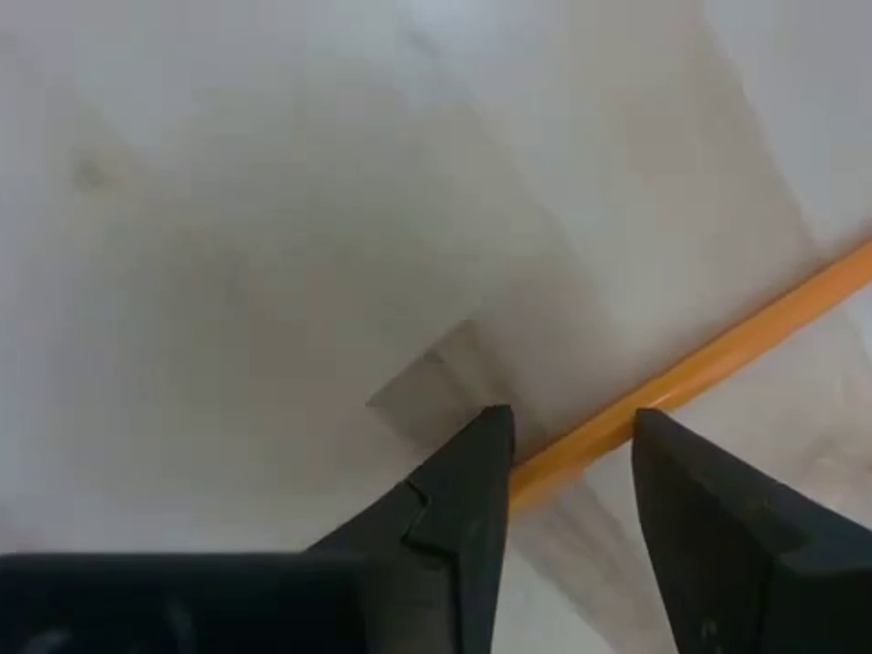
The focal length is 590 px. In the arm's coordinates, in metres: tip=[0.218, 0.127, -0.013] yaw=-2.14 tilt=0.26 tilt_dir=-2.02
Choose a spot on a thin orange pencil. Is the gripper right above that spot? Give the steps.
Thin orange pencil: pixel (785, 313)
Spot straight below the gripper: (568, 430)
Error right in the image ≈ 0.045 m
Error up in the image ≈ 0.018 m
Image right, in the arm's axes = (cos(yaw), sin(yaw)) = (cos(-2.14), sin(-2.14)) = (-0.539, -0.842)
Image up, in the arm's axes = (-sin(yaw), cos(yaw)) = (0.842, -0.539)
Move = error right * image right + error up * image up = 0.045 * (-0.539, -0.842) + 0.018 * (0.842, -0.539) = (-0.009, -0.048) m
Goal = tip + move = (0.218, 0.127) + (-0.009, -0.048) = (0.209, 0.079) m
Length of the move = sqrt((-0.009)^2 + (-0.048)^2) = 0.049 m
Lined up (within 0.02 m)? 0.049 >= 0.02, so no
